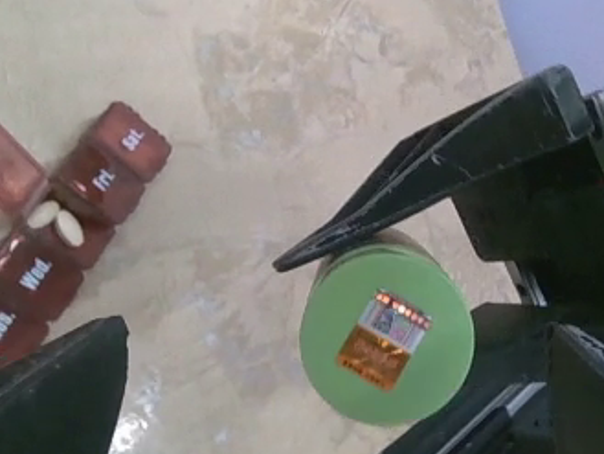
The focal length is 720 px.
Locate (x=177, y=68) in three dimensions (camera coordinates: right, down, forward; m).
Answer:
(-0.073, -0.093, 0.431)

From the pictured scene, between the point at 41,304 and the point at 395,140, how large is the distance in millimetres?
311

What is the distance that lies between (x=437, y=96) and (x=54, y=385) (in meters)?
0.53

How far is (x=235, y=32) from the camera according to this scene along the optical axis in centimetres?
46.7

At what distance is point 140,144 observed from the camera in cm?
37.7

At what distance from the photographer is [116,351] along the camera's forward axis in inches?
5.74

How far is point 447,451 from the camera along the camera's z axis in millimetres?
530

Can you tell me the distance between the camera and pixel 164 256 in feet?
1.32

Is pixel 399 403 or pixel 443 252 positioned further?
pixel 443 252

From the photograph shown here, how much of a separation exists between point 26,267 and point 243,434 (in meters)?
0.16

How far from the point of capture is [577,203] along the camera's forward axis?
0.725 ft

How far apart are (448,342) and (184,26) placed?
1.007 feet

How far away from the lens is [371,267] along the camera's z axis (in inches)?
7.82

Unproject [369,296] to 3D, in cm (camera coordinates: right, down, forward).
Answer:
(1.9, 1.9, 19.9)

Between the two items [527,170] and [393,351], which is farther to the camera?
[527,170]

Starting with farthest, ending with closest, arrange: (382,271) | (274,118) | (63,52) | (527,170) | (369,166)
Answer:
(369,166) → (274,118) → (63,52) → (527,170) → (382,271)

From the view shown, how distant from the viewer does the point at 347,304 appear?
200 millimetres

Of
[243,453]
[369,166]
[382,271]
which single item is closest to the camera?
[382,271]

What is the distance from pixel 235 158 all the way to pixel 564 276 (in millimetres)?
251

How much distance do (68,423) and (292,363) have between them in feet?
1.08

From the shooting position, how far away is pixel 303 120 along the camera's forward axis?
49.2cm

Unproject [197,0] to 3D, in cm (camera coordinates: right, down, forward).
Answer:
(-6.4, -14.0, 45.0)
